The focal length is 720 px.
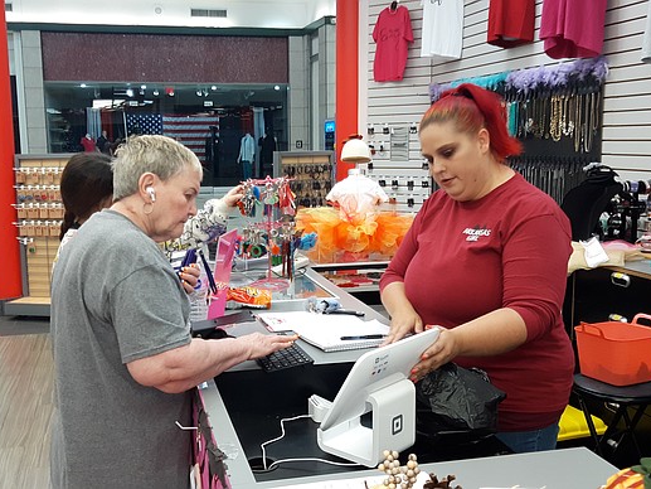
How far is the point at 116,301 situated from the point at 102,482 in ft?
1.83

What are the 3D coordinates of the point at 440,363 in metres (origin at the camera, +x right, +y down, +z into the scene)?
(0.28, 0.29, 1.76)

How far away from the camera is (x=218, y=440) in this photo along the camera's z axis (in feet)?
5.32

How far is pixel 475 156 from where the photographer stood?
2.04 m

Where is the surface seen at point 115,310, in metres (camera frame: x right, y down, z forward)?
(-0.49, 0.15, 1.66)

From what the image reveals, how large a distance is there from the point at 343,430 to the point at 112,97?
37.4 feet

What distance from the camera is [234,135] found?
1266 centimetres

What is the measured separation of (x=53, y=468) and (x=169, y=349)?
67 cm

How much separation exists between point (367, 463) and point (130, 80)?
38.3 feet

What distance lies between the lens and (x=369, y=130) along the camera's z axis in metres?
8.33

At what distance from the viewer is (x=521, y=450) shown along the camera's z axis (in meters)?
2.06

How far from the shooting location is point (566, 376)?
6.81 feet

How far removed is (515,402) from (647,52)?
3063 millimetres

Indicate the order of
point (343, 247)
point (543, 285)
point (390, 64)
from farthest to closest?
point (390, 64)
point (343, 247)
point (543, 285)

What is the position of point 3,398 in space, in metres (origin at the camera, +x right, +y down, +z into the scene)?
(-2.23, 1.07, 4.88)

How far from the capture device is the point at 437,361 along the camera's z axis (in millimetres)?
1754

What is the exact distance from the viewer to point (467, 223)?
2093 millimetres

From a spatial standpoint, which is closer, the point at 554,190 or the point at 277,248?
the point at 277,248

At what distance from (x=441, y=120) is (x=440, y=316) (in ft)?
1.86

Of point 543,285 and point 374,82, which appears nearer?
point 543,285

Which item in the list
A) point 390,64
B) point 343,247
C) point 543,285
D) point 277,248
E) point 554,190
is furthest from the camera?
point 390,64

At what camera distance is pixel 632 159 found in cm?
506

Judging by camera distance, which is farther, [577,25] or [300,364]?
[577,25]
